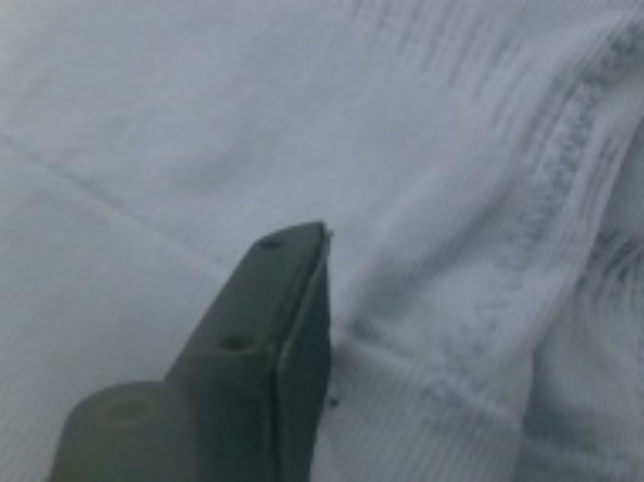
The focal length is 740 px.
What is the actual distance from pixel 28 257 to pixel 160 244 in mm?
20

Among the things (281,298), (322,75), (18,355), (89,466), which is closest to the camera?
(89,466)

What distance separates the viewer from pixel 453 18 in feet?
0.481

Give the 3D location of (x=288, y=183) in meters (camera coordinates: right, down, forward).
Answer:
(-0.005, -0.010, 0.125)

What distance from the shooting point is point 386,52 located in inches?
5.63

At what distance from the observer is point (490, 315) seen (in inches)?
3.80

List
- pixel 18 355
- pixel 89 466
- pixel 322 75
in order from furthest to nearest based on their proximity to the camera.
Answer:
pixel 322 75 → pixel 18 355 → pixel 89 466

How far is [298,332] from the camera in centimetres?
7.9

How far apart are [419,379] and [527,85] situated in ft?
0.201

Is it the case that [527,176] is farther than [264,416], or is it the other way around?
[527,176]

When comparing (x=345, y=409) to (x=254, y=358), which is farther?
(x=345, y=409)

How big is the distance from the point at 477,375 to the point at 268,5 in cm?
10.1

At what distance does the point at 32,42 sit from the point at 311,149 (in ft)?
0.232

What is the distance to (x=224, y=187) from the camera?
128mm

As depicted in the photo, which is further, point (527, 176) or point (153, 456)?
point (527, 176)

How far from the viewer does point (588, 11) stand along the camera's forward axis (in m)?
0.140

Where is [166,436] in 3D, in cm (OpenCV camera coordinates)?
(-1.3, 1.7, 6.5)

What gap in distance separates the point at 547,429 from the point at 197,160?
0.075 metres

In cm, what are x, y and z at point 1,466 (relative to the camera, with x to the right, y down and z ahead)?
(-4.1, 2.9, 10.2)

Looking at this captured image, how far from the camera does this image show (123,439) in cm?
6.5

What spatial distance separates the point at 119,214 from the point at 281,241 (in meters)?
0.039

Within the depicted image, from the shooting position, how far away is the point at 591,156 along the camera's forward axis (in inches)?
4.51

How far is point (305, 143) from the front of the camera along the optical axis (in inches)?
5.17
